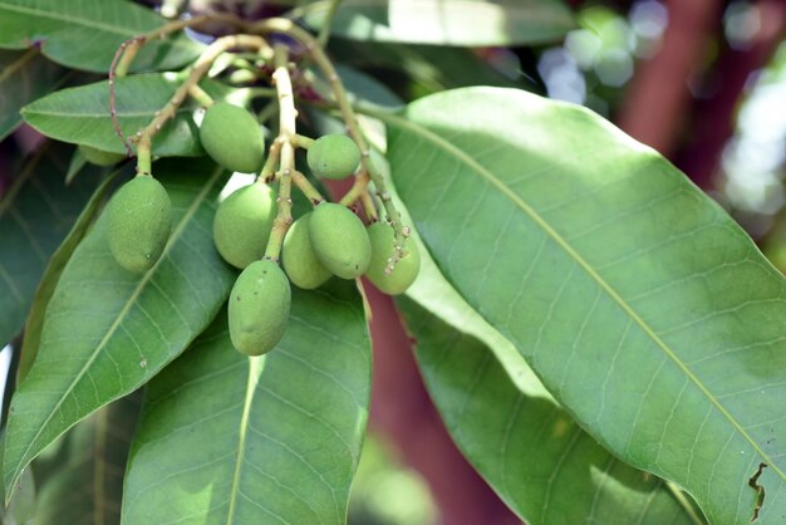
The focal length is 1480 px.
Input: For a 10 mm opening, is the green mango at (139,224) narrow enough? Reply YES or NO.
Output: NO
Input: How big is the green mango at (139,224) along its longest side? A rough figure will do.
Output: 36 mm
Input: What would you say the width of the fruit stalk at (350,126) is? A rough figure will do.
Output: 4 mm
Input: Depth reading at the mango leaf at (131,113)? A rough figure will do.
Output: 591 mm
